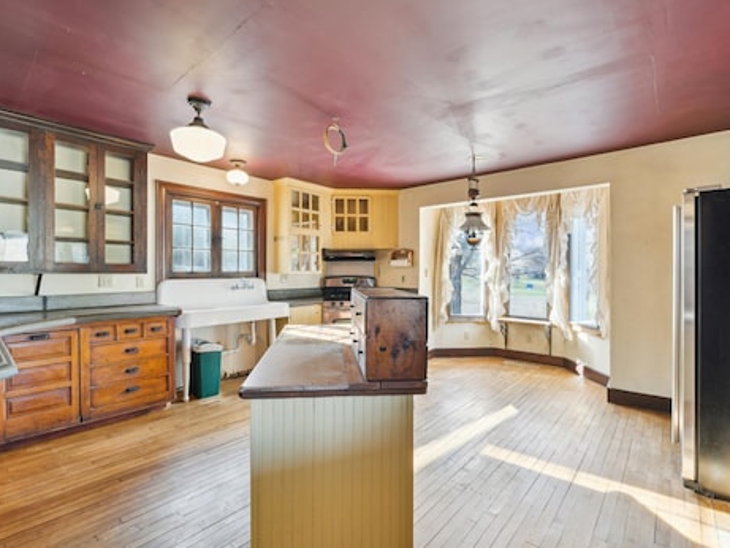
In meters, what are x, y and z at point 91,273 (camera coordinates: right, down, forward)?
(-2.36, -0.01, 3.59)

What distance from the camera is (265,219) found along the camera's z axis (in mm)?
5248

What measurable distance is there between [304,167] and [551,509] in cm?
379

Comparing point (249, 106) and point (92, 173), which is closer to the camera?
point (249, 106)

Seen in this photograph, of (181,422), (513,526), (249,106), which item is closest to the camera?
(513,526)

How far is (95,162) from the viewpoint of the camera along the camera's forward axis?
3.56 meters

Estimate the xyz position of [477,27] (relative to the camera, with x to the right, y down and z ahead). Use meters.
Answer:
(0.51, -1.12, 1.90)

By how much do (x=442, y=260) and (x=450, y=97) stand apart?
138 inches

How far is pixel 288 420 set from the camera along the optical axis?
1754 mm

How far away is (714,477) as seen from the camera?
2431mm

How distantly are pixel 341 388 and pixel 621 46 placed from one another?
2.14 m

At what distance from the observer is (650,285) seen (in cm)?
383

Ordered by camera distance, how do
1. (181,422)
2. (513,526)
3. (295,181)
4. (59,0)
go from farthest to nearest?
(295,181) > (181,422) > (513,526) > (59,0)

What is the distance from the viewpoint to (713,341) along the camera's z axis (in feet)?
7.91

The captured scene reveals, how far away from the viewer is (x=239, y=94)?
2.67 meters

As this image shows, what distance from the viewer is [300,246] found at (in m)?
5.42

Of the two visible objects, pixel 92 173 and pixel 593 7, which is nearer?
pixel 593 7

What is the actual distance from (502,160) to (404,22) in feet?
9.07

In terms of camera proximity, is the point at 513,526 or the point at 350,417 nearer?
the point at 350,417

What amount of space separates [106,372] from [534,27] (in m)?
3.82

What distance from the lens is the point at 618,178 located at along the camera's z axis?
4.00m

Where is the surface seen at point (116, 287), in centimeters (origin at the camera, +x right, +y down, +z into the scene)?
(-238, 13, 398)

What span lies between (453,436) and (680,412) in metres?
1.54
